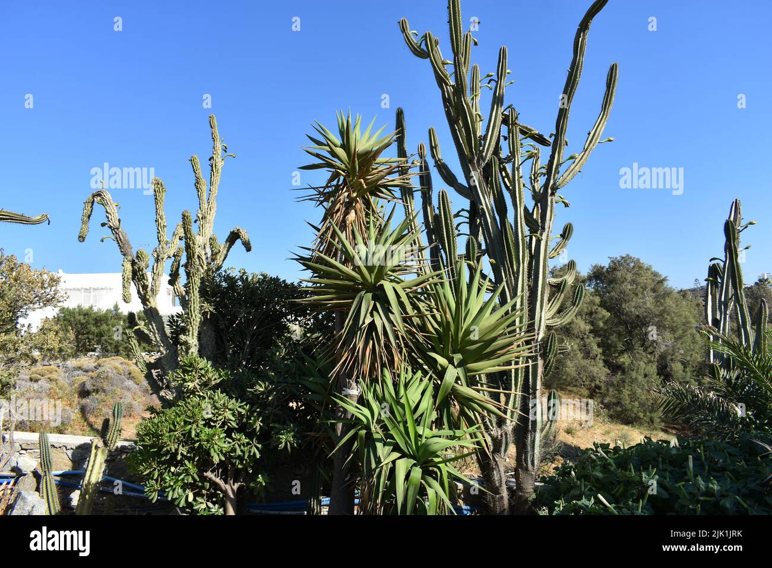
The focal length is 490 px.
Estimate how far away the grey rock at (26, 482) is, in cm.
721.5
